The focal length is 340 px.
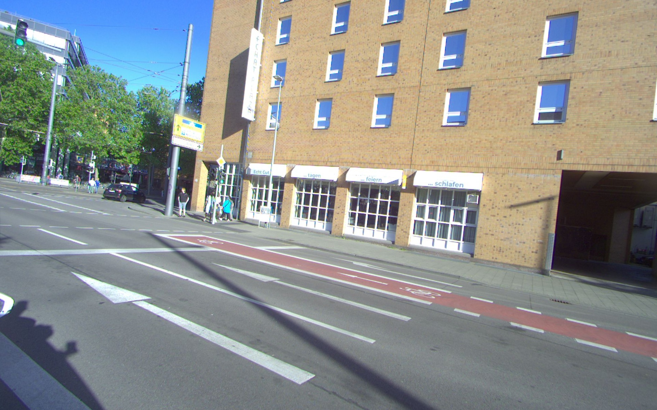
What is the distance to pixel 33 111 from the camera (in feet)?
154

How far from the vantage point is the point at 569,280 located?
13.4 meters

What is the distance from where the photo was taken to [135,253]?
799cm

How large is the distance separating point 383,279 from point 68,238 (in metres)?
8.35

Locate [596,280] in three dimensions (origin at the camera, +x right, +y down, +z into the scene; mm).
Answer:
(10852, 2584, 13725)

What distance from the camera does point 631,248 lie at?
25.7m

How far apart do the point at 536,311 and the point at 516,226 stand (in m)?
7.99

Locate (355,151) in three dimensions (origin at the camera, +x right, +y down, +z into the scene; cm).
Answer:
(144, -343, 1905)

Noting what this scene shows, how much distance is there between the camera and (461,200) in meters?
16.4

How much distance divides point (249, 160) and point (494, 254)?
16199 millimetres

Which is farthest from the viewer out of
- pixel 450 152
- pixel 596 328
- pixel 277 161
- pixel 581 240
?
pixel 581 240

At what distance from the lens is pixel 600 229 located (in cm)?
2614

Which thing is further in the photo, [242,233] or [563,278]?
[242,233]

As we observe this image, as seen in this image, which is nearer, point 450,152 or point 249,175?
point 450,152

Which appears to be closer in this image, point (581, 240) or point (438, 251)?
point (438, 251)

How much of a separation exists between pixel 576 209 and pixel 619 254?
4238mm

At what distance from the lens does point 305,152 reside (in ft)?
68.4

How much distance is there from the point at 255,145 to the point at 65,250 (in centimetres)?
1657

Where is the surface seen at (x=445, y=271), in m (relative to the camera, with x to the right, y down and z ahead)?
(4.08, 1.96, 11.99)

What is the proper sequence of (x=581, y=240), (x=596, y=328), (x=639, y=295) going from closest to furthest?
1. (x=596, y=328)
2. (x=639, y=295)
3. (x=581, y=240)

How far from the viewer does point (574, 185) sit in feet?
59.2

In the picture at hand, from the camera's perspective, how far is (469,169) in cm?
1586

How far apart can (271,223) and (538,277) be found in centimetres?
1495
